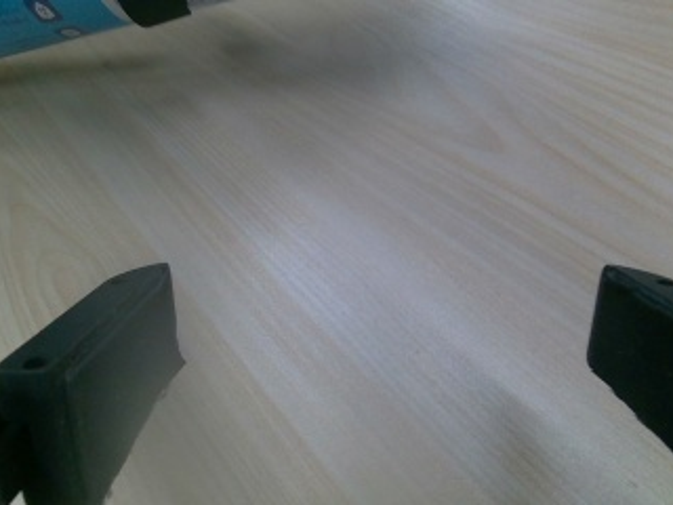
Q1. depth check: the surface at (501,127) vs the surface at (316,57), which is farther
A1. The surface at (316,57).

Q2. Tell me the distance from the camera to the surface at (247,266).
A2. ~17.7 centimeters.

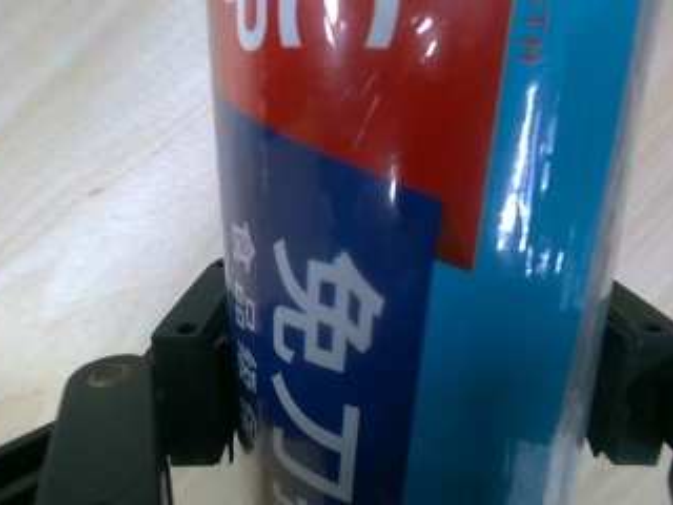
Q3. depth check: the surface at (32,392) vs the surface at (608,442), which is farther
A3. The surface at (32,392).

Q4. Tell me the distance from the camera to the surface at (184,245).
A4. ~13.5 centimeters.

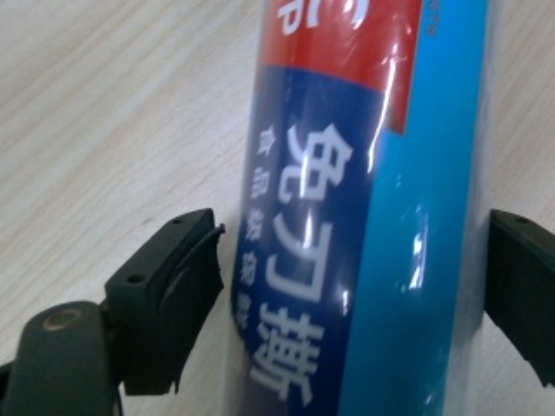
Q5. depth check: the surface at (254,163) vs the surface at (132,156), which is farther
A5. The surface at (132,156).

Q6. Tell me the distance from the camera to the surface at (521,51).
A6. ~13.1 centimeters.

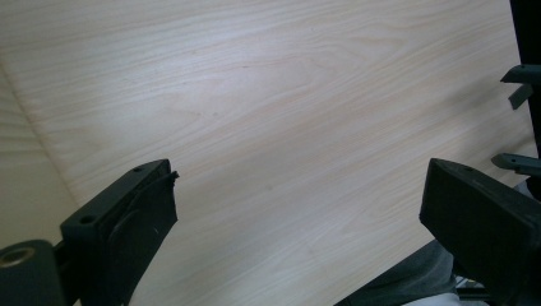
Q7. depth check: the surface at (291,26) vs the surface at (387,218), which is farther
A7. The surface at (387,218).

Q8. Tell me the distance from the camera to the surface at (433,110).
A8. ~33.1 centimeters.

